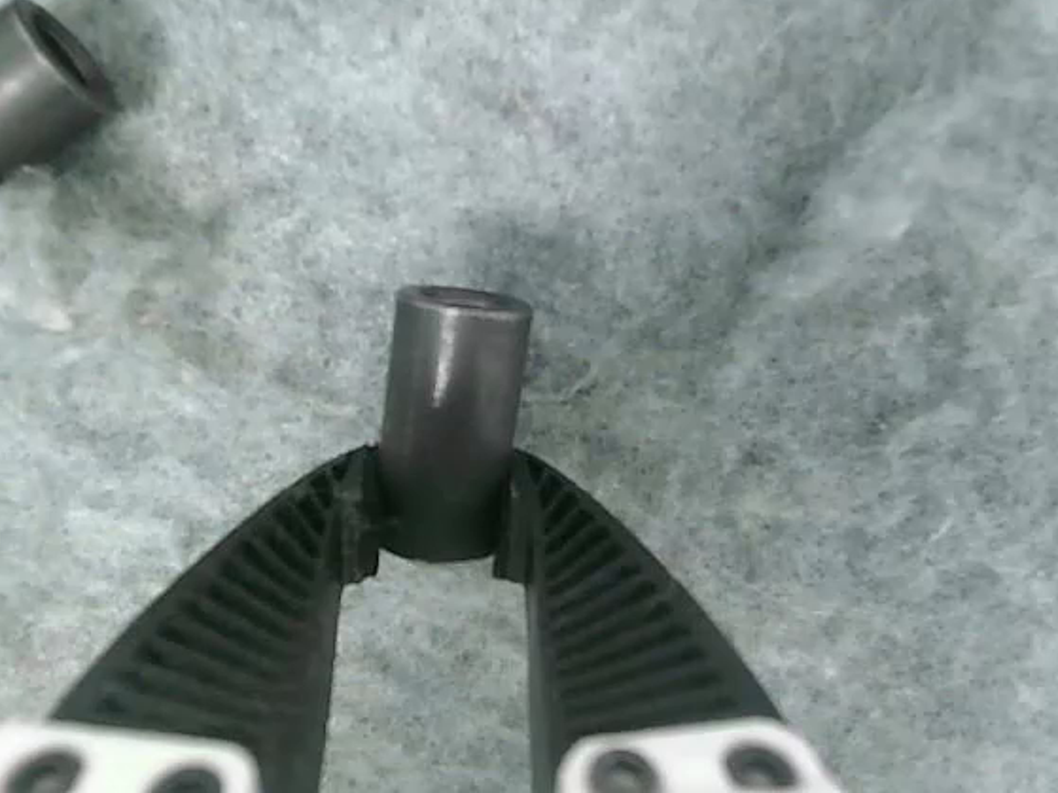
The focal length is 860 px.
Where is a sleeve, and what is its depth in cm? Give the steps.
Position in the image: (451, 394)
Edges: (383, 417), (513, 432)
Span in the image = √((513 − 383)² + (432 − 417)²) = 131 px
Physical span ≈ 1.8 cm
Distance from the camera = focal length × physical span ÷ span in the image = 860 × 1.8 ÷ 131 = 11.8 cm
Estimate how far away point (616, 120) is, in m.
0.124
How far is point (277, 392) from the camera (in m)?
0.130
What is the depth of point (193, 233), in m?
0.126
